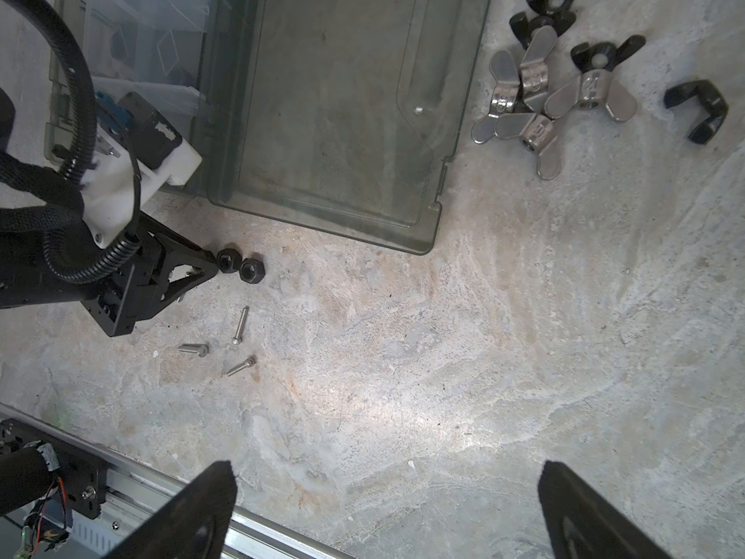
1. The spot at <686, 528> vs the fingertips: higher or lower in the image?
Lower.
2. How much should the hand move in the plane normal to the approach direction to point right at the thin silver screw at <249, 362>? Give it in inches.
Left: 5.2in and down: 4.2in.
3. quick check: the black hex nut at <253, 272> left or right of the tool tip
Left.
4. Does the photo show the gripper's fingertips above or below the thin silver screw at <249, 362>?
Below.
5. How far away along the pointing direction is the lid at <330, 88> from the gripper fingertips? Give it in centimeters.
Approximately 25.9cm.
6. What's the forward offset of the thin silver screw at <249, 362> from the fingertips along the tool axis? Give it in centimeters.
Approximately 19.2cm.
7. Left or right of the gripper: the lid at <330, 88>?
Left.
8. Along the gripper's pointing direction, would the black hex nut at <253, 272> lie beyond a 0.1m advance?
Yes.
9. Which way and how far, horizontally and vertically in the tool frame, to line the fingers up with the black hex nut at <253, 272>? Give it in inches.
Left: 5.0in and down: 1.2in.
